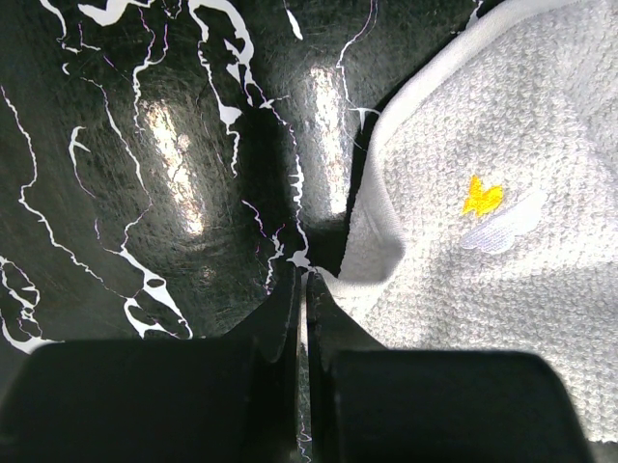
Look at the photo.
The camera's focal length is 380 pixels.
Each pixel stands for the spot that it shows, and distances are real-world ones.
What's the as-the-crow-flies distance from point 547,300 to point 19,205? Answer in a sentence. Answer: Going straight from point 547,300 to point 19,205 covers 8.6 inches.
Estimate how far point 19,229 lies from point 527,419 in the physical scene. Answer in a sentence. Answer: Taking depth into account, point 527,419 and point 19,229 are 7.2 inches apart.
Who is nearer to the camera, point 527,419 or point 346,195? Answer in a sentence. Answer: Of point 527,419 and point 346,195, the one in front from the camera's view is point 527,419.
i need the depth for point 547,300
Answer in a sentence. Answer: Relative to the camera, point 547,300 sits at a depth of 6.2 inches.
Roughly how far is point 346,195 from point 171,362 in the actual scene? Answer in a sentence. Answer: The distance from point 346,195 to point 171,362 is 5.2 inches.
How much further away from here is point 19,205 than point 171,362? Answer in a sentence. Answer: Point 19,205 is farther from the camera than point 171,362 by 4.3 inches.
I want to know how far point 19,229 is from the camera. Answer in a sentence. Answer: Point 19,229 sits 5.9 inches from the camera.
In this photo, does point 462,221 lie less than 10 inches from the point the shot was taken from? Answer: yes
